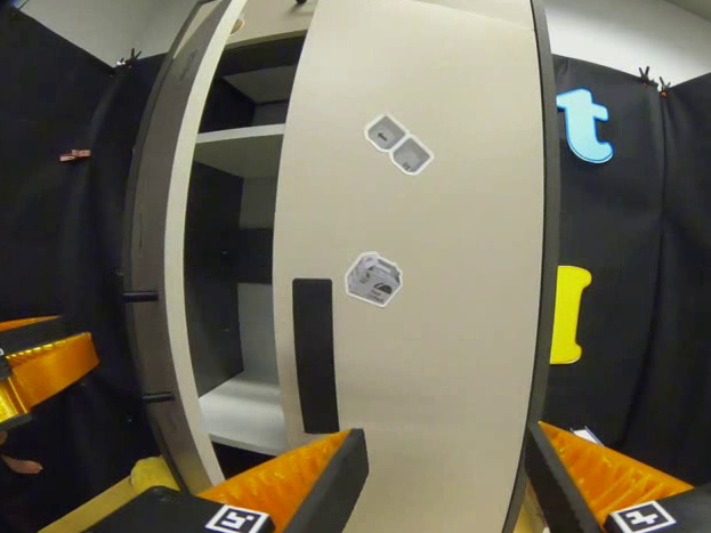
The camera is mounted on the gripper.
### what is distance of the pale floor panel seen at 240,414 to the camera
about 19.6 in

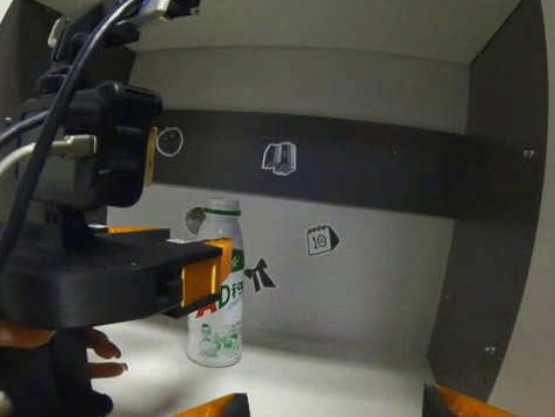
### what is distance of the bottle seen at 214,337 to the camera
about 13.7 in

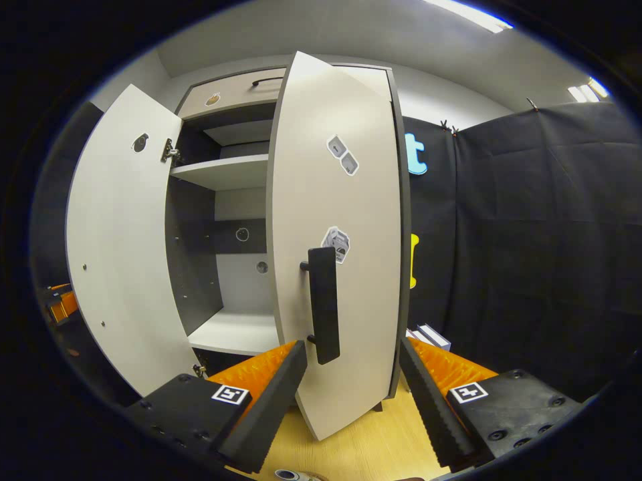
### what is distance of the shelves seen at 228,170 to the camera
about 17.0 in

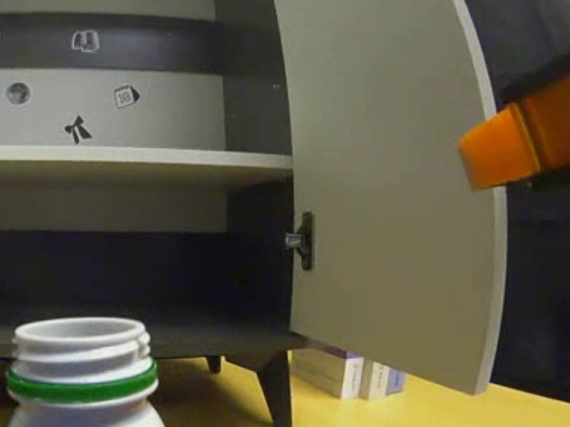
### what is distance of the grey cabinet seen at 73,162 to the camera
about 16.6 in

